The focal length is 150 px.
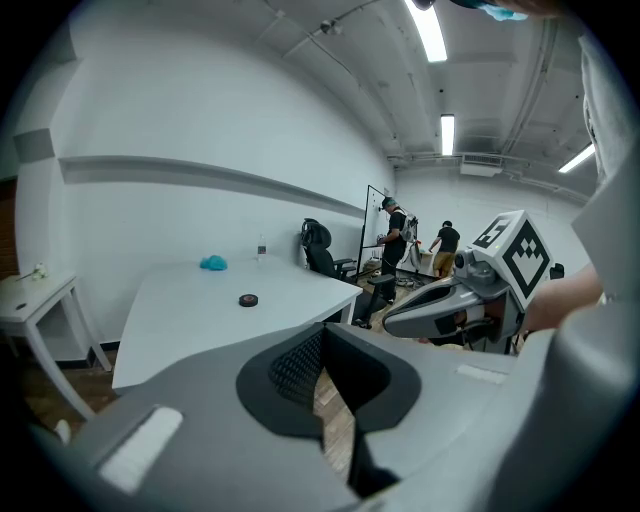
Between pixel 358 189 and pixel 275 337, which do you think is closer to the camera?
pixel 275 337

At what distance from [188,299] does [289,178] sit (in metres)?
1.363

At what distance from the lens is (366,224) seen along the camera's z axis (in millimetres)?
2023

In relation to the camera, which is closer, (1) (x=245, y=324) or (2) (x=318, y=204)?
(1) (x=245, y=324)

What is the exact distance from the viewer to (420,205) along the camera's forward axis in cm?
364.7

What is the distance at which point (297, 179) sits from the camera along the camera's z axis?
150.1 cm

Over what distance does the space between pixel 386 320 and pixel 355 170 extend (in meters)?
2.636

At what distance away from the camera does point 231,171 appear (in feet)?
3.448

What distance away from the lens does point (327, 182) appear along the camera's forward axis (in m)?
1.846

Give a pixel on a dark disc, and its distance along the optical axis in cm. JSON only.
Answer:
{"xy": [248, 299], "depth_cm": 53.7}

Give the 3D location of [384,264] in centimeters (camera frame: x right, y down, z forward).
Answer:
(93.5, 15.8, 218.4)

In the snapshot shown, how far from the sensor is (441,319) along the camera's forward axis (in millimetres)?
115

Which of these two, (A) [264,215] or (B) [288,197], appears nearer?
(A) [264,215]

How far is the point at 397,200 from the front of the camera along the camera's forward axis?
4.037 m

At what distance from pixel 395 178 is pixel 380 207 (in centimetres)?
253.2

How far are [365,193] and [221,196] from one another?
7.727 ft

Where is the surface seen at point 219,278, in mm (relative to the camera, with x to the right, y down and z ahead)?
(-557, 132, 717)

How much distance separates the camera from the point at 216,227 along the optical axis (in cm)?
110.7
